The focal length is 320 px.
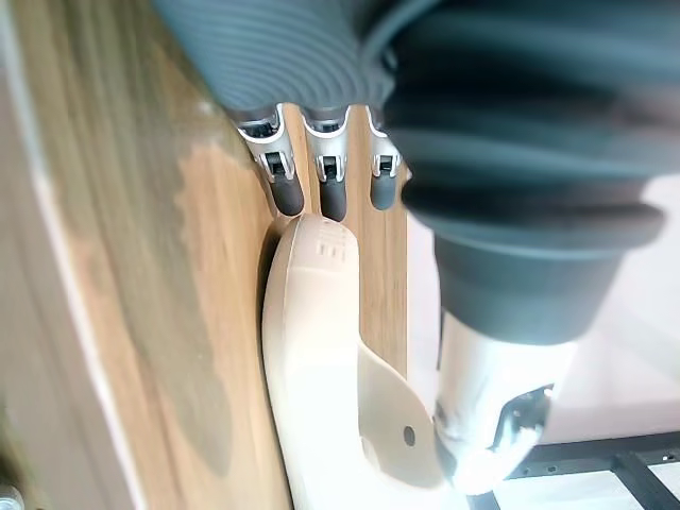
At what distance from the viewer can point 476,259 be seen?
0.049m

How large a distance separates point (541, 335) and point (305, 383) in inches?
2.53

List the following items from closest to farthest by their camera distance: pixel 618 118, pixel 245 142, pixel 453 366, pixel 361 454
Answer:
pixel 618 118 < pixel 453 366 < pixel 245 142 < pixel 361 454

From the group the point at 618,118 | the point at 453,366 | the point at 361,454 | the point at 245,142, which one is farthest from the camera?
the point at 361,454

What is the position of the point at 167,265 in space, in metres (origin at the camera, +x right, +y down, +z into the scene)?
(-0.033, 0.000, 0.058)

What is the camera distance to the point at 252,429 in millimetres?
94

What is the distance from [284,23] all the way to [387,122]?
0.022 m

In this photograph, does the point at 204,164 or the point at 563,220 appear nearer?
the point at 563,220

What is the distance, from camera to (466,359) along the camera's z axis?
2.40 inches

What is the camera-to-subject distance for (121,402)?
0.035m

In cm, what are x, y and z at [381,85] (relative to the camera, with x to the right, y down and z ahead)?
(0.5, -2.7, 4.8)

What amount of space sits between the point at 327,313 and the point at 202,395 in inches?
1.63

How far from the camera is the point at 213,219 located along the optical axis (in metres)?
0.073

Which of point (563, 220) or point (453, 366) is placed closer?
point (563, 220)

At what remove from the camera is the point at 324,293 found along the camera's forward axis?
0.102m

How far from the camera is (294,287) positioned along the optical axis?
0.329 ft

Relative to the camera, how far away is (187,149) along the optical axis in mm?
63

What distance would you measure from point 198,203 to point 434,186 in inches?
1.89

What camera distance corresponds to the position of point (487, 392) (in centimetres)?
6.1

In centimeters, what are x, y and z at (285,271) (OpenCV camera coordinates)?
(-2.0, 0.2, 10.1)

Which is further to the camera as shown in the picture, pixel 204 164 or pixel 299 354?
pixel 299 354
